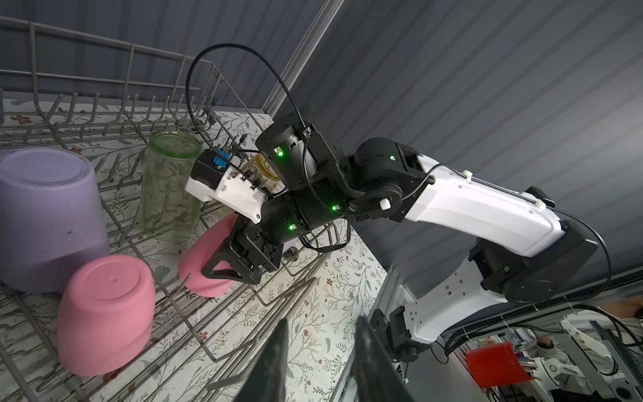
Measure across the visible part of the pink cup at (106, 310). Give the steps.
True size ≈ 11.7 cm
Edges: (106, 256), (106, 372)
Apparent size = 372 - 256 = 116 px
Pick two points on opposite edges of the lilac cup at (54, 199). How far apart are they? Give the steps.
True size ≈ 14.4 cm
Edges: (54, 149), (54, 291)
Apparent size = 291 - 149 = 142 px
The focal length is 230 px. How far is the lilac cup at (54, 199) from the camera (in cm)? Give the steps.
Distance from the camera = focal length × true size / apparent size = 230 × 14.4 / 142 = 23.3 cm
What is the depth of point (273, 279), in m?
0.481
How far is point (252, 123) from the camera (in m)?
0.751
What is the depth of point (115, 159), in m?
0.411
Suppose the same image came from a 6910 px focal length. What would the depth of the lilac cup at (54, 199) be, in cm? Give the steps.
Distance from the camera = focal length × true size / apparent size = 6910 × 14.4 / 142 = 700.7 cm
